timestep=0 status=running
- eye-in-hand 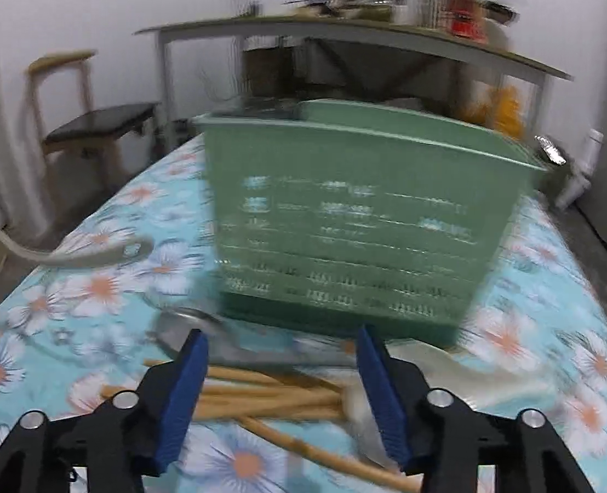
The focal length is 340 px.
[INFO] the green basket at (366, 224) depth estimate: 0.18 m.
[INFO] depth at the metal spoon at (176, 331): 0.21 m.
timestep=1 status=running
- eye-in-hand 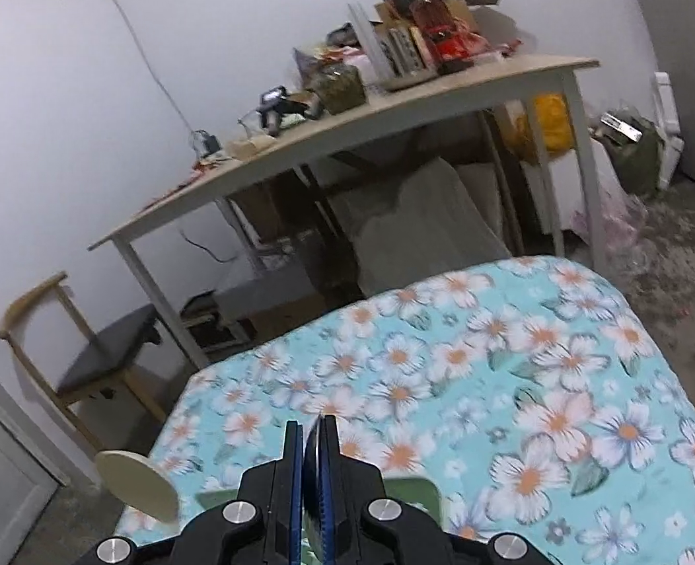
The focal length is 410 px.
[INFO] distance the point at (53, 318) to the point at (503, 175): 1.67 m.
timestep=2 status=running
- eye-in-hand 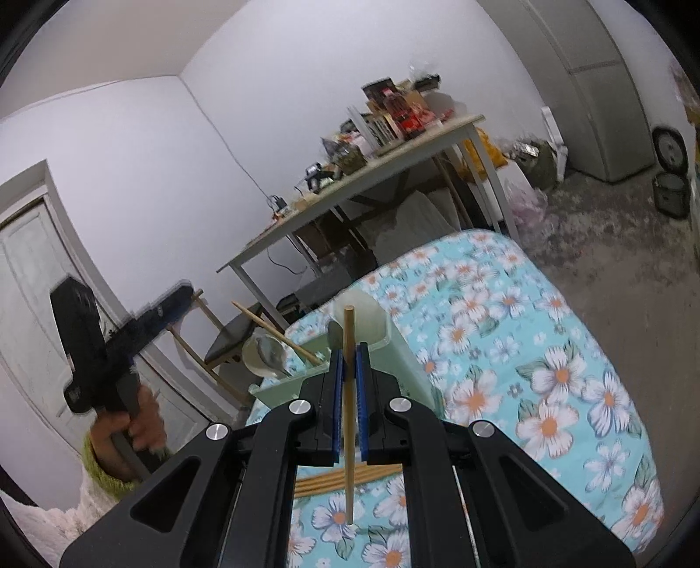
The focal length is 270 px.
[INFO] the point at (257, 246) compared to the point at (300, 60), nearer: The point at (257, 246).
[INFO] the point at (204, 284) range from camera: 1.56 m.
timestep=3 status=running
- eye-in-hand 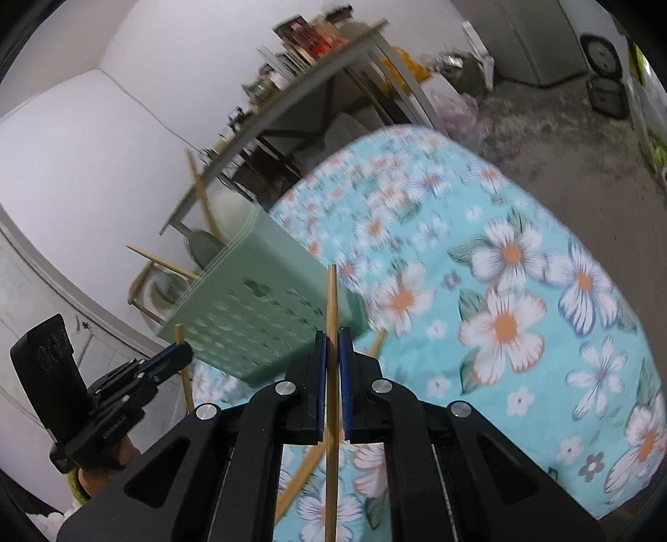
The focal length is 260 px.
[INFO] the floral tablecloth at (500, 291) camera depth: 0.16 m.
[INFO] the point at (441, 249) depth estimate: 0.22 m.
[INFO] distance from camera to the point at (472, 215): 0.21 m.
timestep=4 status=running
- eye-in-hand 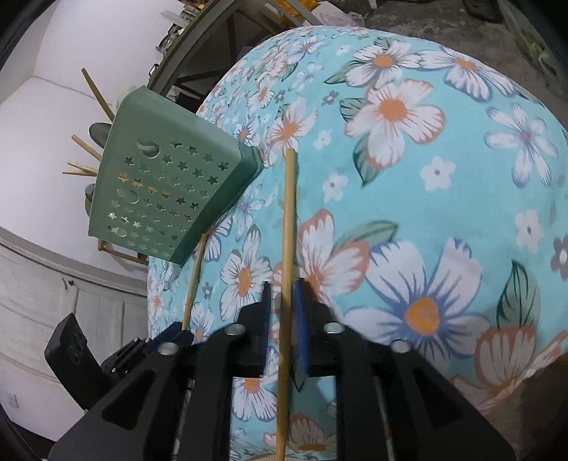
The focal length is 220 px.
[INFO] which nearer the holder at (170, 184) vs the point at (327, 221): The point at (327, 221).
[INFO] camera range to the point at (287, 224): 0.14 m.
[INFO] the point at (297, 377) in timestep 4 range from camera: 0.10 m.
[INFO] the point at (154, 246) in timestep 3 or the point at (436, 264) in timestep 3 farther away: The point at (154, 246) in timestep 3.
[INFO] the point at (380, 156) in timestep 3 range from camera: 0.41 m.
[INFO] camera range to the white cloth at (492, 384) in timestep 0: 0.18 m.
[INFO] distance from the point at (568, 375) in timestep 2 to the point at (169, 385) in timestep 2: 1.84 m.
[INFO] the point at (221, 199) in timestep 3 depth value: 0.20 m.
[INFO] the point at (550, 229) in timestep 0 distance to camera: 0.36 m.
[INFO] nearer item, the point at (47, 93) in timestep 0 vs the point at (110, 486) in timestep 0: The point at (110, 486) in timestep 0.
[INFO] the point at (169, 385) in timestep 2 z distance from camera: 1.34 m.
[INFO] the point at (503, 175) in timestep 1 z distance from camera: 1.30 m.
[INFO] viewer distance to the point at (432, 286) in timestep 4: 0.07 m.
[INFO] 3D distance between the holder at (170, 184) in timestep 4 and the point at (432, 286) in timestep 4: 0.21 m.
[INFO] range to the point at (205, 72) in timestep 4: 1.27 m.
